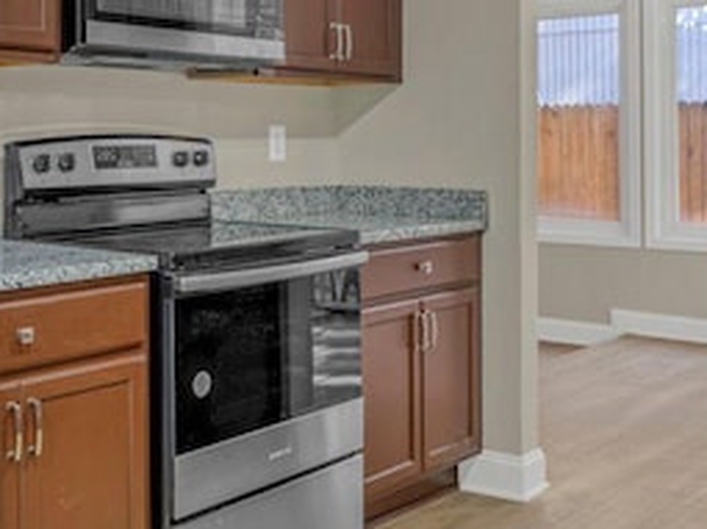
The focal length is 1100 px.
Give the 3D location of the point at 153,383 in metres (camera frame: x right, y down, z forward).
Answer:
(-0.47, 0.28, 2.58)

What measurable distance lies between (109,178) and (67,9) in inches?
21.8

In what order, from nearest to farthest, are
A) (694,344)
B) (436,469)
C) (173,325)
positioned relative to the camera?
(173,325)
(436,469)
(694,344)

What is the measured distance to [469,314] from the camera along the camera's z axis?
3806 mm

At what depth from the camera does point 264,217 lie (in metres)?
3.78

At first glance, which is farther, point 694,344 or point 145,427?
point 694,344

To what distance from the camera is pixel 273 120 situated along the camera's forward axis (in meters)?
3.84

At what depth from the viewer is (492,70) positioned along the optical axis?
3743mm

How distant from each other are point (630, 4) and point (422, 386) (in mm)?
3892

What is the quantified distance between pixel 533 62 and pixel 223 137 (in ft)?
3.47

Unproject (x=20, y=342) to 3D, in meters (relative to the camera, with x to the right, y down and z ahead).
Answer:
(-0.70, 0.16, 2.24)

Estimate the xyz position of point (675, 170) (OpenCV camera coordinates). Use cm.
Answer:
(184, -56, 669)

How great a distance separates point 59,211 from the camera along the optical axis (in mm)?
2924

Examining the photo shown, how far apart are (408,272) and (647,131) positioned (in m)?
3.68

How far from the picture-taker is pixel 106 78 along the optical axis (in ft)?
10.4

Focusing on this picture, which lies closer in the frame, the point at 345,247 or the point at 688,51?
the point at 345,247

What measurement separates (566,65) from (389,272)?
159 inches

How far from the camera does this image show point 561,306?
23.0ft

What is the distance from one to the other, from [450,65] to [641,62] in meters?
3.19

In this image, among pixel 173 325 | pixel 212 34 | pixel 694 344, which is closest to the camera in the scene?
pixel 173 325

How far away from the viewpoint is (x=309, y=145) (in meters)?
4.01

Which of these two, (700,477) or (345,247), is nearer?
(345,247)

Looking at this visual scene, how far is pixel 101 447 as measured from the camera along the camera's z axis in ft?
8.07
